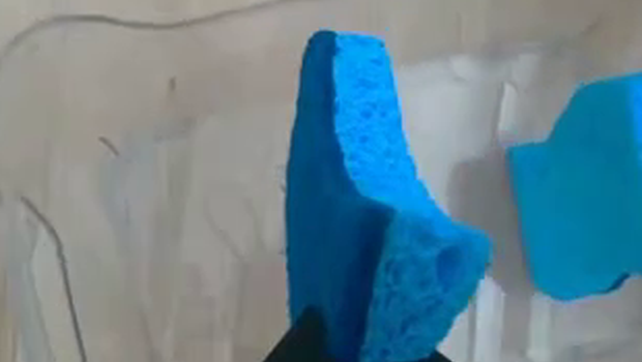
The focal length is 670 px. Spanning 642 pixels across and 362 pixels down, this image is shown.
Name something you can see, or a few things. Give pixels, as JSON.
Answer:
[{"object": "sponge", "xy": [353, 259]}]

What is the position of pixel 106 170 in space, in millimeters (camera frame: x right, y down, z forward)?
(-96, -4, 298)

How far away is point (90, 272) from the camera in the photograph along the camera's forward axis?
0.291 metres

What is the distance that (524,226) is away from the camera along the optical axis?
299 mm

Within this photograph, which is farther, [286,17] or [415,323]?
[286,17]

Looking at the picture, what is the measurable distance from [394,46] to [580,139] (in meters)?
0.106

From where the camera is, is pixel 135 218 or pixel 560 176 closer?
pixel 560 176

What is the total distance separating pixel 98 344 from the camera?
286mm

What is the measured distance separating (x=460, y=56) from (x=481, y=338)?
12.8 cm

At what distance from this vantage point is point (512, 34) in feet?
1.050

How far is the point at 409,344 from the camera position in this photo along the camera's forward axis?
0.270ft

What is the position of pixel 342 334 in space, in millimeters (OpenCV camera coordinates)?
(3, 20, 84)

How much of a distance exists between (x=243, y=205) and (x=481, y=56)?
0.422 ft

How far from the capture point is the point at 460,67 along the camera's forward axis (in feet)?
1.036

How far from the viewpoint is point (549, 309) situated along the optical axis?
30.1cm

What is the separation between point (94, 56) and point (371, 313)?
263 millimetres

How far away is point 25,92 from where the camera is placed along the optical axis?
30.1 centimetres

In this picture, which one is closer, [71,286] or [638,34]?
[71,286]
